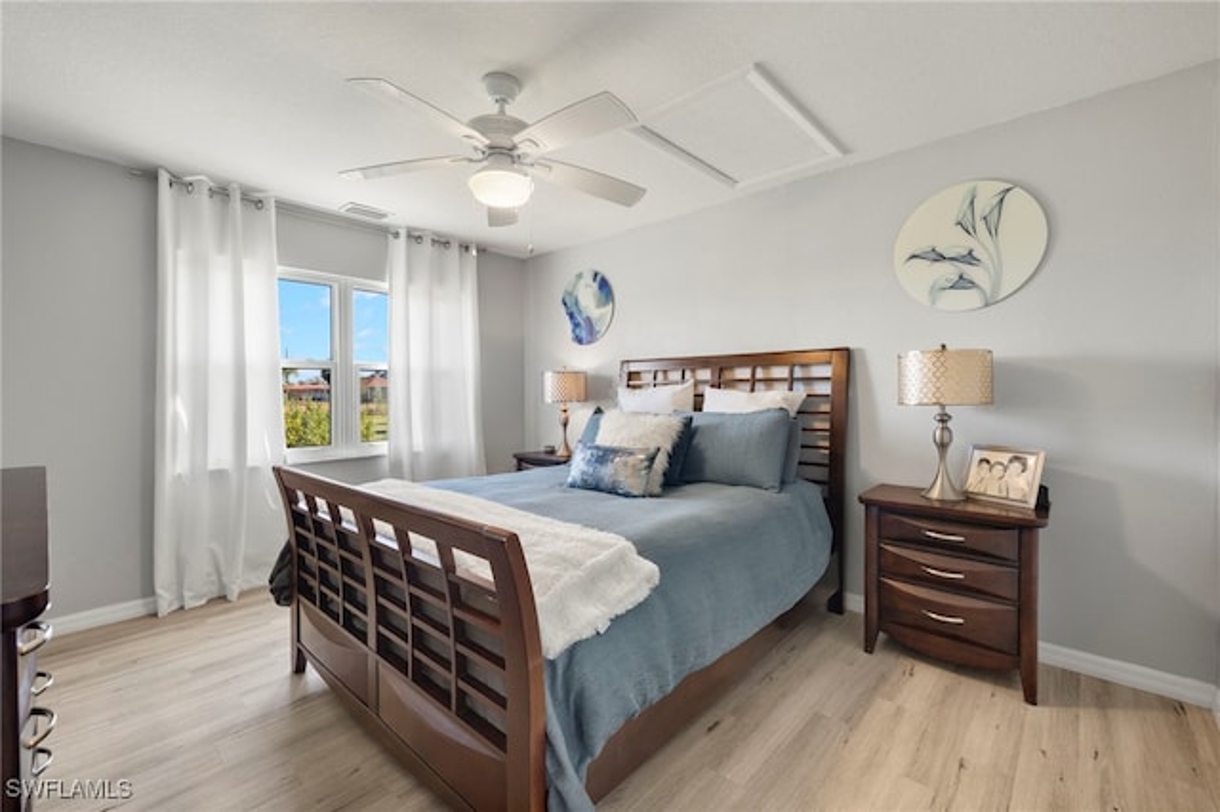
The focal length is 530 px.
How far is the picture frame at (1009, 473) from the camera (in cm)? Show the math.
Edge pixels: (967, 468), (1041, 480)
Actual size ≈ 32.5 cm
Size in the image = √((1041 − 967)² + (480 − 468)²) = 75 px
Distance = focal length × actual size / size in the image = 530 × 32.5 / 75 = 229.7 cm
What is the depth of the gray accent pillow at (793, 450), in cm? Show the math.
Edge pixels: (798, 415), (788, 485)
Actual size ≈ 37.1 cm
Size in the image = √((798 − 788)² + (485 − 415)²) = 71 px
Distance = focal length × actual size / size in the image = 530 × 37.1 / 71 = 276.9 cm
